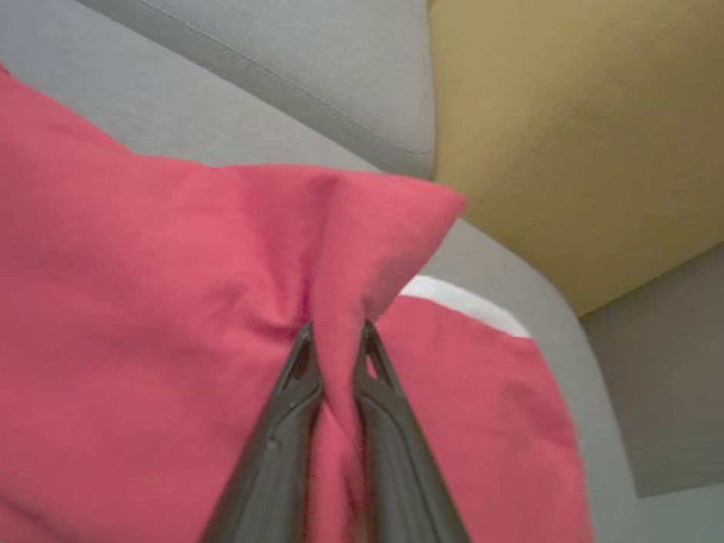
please estimate depth for the point at <446, 298>
Measure in cm. 21.4 cm
Depth reading at the point at <562, 57> (cm)? 43.4 cm
How long would a straight line from the point at <349, 97> to the point at <562, 57> be (cm)? 23.5 cm
